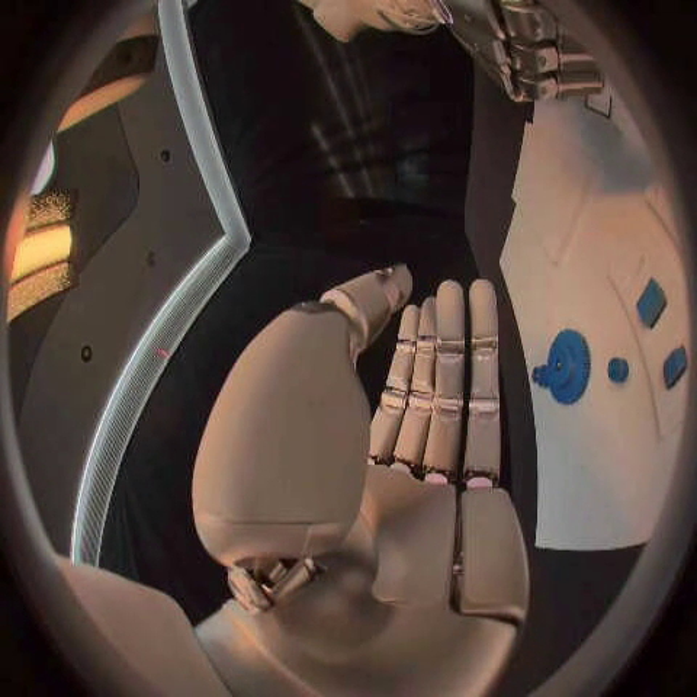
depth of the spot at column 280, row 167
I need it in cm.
104.4 centimetres

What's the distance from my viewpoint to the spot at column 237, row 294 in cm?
112.4 centimetres

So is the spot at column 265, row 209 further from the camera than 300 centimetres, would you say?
no

